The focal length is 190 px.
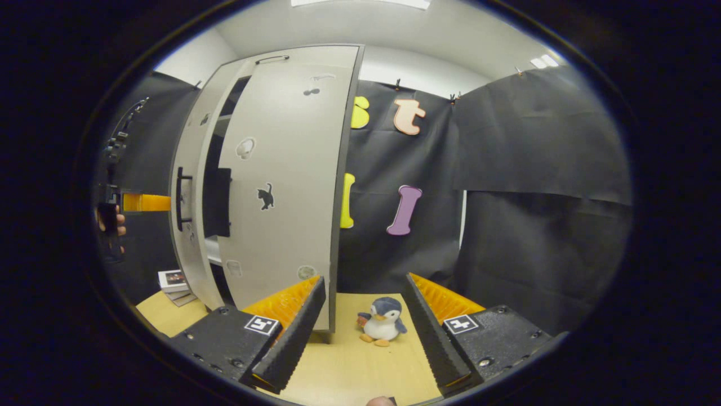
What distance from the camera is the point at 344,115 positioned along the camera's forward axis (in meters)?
0.349

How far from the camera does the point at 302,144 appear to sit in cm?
33.5

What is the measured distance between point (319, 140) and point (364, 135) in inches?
23.75

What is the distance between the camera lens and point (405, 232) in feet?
3.159

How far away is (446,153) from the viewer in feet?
3.121

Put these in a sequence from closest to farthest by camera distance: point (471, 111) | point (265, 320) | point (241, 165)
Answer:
1. point (265, 320)
2. point (241, 165)
3. point (471, 111)

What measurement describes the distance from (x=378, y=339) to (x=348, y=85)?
0.908m

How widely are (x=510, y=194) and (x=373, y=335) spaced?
2.747 ft

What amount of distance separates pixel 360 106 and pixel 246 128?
2.477 ft

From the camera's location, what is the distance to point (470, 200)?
834 millimetres

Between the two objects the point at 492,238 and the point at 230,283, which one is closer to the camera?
the point at 230,283

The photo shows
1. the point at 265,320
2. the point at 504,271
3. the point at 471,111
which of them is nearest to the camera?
the point at 265,320

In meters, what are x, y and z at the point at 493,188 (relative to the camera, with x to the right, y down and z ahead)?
(0.603, -0.091, 0.650)

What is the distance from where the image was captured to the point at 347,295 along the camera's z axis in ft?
2.761

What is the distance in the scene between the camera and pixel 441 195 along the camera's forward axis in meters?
0.973

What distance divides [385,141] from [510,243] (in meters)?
0.823

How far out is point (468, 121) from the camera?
0.781 metres

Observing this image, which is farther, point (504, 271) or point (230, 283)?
point (504, 271)

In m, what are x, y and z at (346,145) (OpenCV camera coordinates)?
(-0.030, -0.144, 0.358)

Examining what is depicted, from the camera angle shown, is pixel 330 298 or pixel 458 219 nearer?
pixel 330 298

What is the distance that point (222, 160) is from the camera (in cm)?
29.2

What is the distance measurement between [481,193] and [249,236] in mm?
936

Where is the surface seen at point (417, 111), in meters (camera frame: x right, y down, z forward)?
(0.343, -0.642, 0.902)
